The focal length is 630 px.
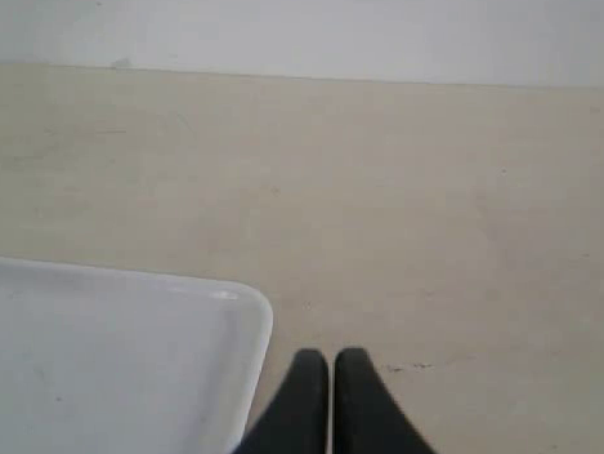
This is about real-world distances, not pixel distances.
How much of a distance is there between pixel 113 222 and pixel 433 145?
0.28 m

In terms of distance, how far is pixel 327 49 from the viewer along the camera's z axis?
661mm

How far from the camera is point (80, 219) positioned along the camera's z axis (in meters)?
0.46

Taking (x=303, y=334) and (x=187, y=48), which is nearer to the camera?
(x=303, y=334)

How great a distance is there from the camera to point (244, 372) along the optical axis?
34.3 cm

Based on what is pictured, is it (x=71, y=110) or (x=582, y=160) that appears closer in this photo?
(x=582, y=160)

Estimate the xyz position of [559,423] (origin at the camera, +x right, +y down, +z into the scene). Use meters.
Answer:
(0.129, 0.098, 0.314)

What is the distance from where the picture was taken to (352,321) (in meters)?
0.37

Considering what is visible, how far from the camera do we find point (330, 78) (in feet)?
2.23

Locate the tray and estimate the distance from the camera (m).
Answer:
(86, 391), 0.336 m

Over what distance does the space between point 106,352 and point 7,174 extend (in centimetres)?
22.7

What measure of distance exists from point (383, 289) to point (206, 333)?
0.11 m

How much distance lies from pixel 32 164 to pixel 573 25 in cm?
51.5

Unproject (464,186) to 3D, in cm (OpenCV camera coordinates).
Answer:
(13.0, -3.3, 50.2)

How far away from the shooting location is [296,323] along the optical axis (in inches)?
14.72

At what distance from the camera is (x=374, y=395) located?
9.7 cm

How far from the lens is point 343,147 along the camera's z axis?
21.84 inches

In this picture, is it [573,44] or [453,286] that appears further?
[573,44]
